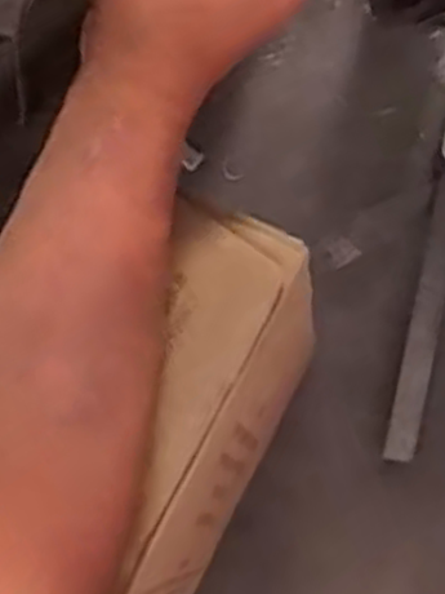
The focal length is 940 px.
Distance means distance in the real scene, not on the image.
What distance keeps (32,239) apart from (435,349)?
0.360 meters

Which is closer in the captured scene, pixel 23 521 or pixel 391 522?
pixel 23 521

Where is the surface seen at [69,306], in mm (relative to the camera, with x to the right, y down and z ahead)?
(-53, 4, 340)

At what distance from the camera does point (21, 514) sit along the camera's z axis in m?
0.325

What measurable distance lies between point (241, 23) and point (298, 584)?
42.5cm

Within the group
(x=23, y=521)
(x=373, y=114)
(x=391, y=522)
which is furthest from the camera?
(x=373, y=114)

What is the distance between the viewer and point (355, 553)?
0.648 metres

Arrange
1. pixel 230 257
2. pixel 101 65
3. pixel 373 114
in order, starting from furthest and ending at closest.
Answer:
pixel 373 114
pixel 230 257
pixel 101 65

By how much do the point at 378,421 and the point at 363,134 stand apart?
0.219m

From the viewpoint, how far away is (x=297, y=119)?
2.366 feet

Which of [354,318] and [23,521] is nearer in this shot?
[23,521]

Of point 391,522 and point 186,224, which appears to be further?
point 391,522

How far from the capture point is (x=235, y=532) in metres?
0.674

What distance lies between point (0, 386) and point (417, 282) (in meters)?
0.387

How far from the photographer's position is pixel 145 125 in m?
0.365

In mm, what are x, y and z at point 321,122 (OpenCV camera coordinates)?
(76, -133, 718)

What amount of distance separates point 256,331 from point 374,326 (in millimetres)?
263

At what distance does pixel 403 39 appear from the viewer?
73.1 cm

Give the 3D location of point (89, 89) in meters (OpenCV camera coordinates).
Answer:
(-0.050, -0.080, 0.377)

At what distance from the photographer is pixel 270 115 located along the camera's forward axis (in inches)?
28.46

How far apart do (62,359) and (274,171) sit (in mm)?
401

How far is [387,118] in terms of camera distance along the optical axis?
0.713 metres

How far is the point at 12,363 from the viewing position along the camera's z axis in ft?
1.121
